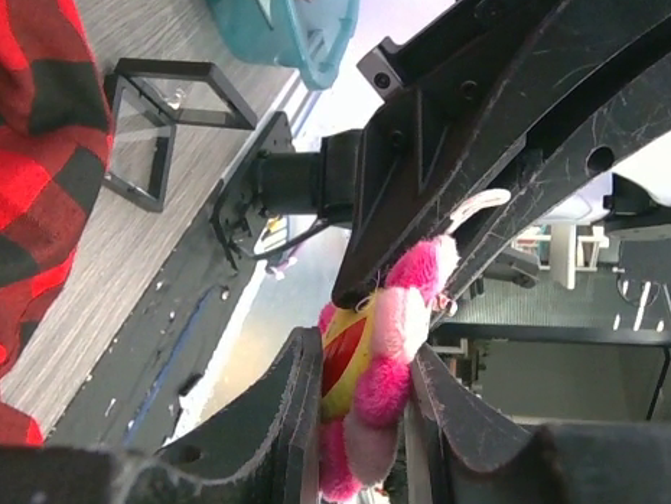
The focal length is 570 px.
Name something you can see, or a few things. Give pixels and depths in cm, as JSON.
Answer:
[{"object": "pink brooch", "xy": [397, 309], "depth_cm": 12.6}]

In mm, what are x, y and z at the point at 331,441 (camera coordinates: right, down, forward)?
(-1, 42, 124)

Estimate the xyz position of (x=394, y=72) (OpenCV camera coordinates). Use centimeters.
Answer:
(2.1, -6.3, 20.0)

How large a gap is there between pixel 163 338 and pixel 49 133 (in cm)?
18.6

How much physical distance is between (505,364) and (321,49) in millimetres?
4326

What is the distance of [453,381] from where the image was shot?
99mm

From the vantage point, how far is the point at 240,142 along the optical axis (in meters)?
0.56

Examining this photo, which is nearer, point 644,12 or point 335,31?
point 644,12

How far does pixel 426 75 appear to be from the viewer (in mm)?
189

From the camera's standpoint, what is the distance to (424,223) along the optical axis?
14.9 centimetres

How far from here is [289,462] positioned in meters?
0.08

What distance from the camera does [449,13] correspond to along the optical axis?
185 mm

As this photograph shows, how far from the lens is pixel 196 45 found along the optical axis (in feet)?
1.56

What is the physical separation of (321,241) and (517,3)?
633 millimetres

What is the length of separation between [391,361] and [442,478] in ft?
0.16

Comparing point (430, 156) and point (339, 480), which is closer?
point (339, 480)

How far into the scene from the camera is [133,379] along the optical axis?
39.7 cm

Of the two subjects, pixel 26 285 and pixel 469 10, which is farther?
pixel 26 285
